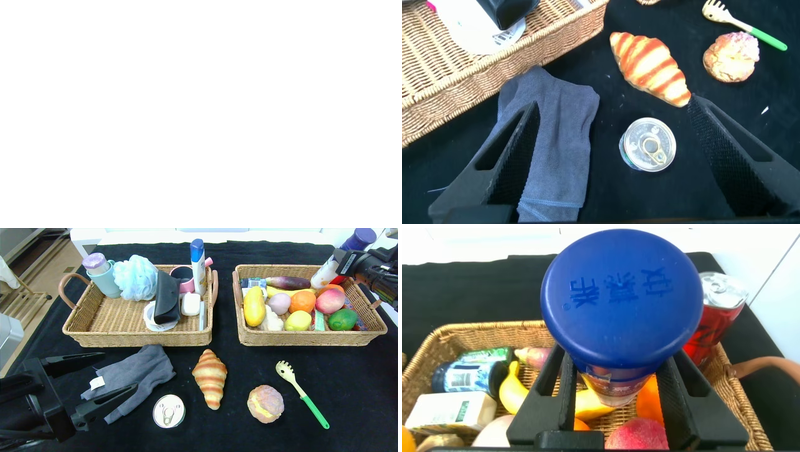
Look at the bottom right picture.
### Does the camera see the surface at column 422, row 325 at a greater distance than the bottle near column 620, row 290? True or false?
True

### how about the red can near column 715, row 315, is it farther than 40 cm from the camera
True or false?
False

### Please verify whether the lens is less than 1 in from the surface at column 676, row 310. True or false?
False

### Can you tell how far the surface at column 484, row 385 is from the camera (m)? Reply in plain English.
Relative to the camera, the surface at column 484, row 385 sits at a depth of 0.259 m.

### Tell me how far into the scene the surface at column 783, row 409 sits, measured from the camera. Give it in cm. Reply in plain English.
The estimated depth of the surface at column 783, row 409 from the camera is 27.0 cm.

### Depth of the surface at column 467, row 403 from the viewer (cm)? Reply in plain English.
From where the picture was taken, the surface at column 467, row 403 is about 24.5 cm away.

